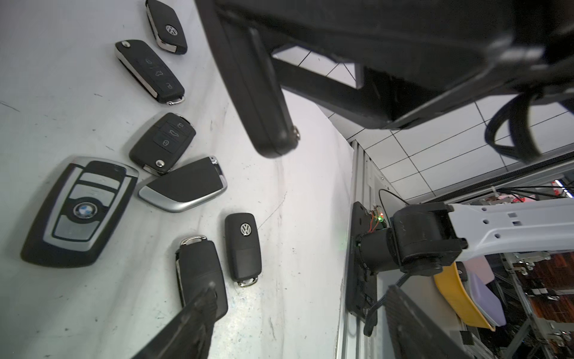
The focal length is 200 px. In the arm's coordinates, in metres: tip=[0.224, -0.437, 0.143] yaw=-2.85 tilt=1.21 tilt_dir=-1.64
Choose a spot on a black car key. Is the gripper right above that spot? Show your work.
Black car key: pixel (136, 55)
Going straight down, the gripper lands at: (197, 309)
Gap right in the picture ≈ -0.122 m
Gap up in the picture ≈ 0.198 m
Picture right, in the arm's axes = (cos(yaw), sin(yaw)) = (cos(-2.85), sin(-2.85)) = (-0.958, -0.287)
Picture up, in the arm's axes = (-sin(yaw), cos(yaw)) = (0.287, -0.958)
Move = gap right × picture right + gap up × picture up = -0.122 × (-0.958, -0.287) + 0.198 × (0.287, -0.958) = (0.174, -0.155) m
New position = tip + move = (0.224, -0.437) + (0.174, -0.155) = (0.398, -0.592) m
Length of the move = √(0.174² + (-0.155)²) = 0.233 m
Lined up (within 0.02 m)? 0.233 ≥ 0.02, so no
